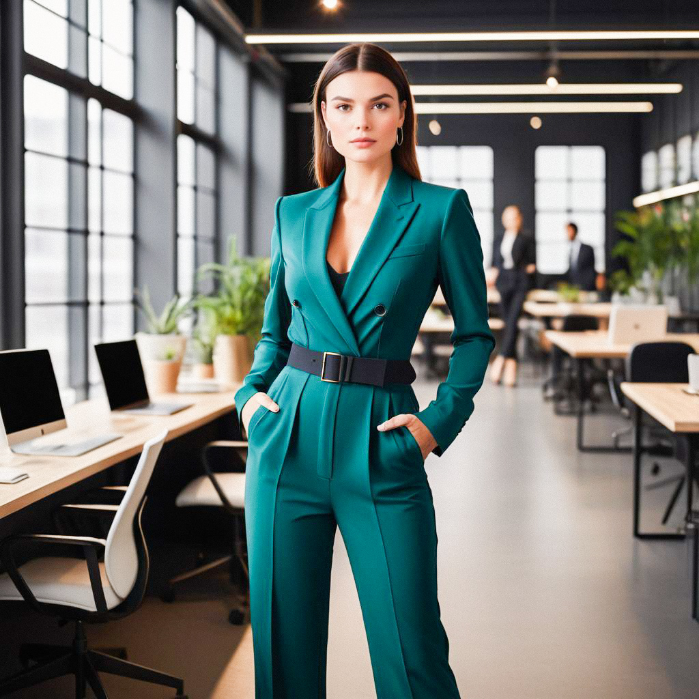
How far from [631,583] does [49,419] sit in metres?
2.64

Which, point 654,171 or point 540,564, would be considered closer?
point 540,564

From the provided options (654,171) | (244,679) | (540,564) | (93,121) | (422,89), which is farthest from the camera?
(654,171)

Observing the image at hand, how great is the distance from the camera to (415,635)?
1.76 metres

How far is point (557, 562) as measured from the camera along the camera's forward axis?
4.51 meters

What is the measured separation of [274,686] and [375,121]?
3.71 ft

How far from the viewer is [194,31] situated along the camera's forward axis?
839cm

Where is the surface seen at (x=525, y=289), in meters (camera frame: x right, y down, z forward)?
(2.15, -0.74, 11.30)

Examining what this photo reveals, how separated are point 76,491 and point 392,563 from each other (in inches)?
110

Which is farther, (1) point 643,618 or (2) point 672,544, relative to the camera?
(2) point 672,544

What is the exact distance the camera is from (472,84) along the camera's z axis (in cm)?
966

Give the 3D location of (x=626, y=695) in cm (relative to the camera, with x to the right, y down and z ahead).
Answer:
(90, 112, 302)

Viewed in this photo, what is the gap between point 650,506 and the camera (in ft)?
18.4

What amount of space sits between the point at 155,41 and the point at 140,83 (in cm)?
32

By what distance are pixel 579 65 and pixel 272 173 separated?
6.92 m

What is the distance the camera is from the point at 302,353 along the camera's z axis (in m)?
1.86

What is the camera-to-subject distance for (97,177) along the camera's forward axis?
5.72 meters

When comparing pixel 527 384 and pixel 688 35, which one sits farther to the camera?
pixel 527 384

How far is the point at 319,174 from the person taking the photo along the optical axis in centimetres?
203

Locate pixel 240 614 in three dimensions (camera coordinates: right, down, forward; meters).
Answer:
(-0.43, 1.04, 3.66)

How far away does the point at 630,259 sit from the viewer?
13281 mm

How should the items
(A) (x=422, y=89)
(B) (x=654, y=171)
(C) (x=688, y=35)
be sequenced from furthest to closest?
(B) (x=654, y=171) > (A) (x=422, y=89) > (C) (x=688, y=35)

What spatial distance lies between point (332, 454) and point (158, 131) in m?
5.24
